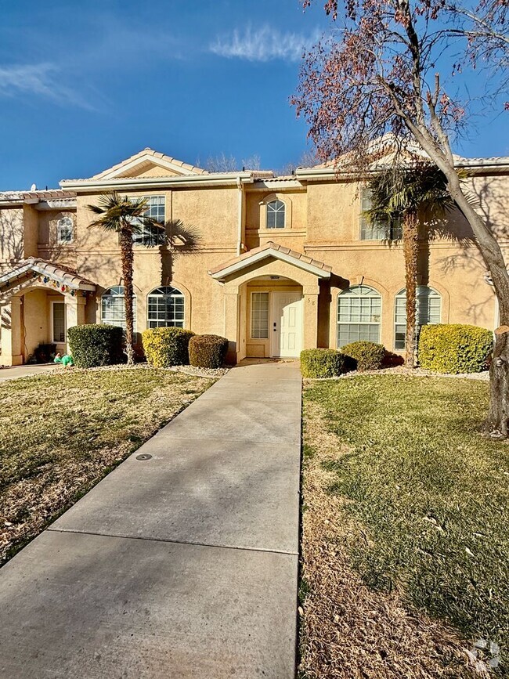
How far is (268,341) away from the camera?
51.0 ft

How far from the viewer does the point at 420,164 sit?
10938 mm

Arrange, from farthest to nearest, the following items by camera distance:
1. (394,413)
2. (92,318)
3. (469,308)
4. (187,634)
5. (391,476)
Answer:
1. (92,318)
2. (469,308)
3. (394,413)
4. (391,476)
5. (187,634)

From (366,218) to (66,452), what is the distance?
12266 millimetres

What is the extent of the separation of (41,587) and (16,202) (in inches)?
690

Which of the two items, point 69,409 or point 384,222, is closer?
point 69,409

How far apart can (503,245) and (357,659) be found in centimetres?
1472

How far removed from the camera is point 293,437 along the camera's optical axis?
635 centimetres

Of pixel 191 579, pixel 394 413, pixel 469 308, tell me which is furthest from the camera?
pixel 469 308

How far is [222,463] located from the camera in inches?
208

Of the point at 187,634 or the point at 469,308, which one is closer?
the point at 187,634

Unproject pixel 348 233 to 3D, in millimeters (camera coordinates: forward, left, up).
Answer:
(13930, -3578, 4042)

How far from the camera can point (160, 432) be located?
6.56 m

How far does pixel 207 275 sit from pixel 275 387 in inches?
261

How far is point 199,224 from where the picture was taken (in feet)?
49.1

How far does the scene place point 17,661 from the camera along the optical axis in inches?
89.0

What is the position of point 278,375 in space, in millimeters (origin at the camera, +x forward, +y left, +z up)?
(11891, -779, -1176)

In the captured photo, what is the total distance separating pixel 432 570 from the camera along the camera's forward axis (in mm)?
3074

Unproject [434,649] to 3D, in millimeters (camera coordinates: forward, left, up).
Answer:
(2355, -1167, -2005)

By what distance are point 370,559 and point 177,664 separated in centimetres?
177

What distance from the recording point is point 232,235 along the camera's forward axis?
48.4 feet

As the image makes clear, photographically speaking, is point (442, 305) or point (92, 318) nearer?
point (442, 305)

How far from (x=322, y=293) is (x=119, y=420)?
921 centimetres
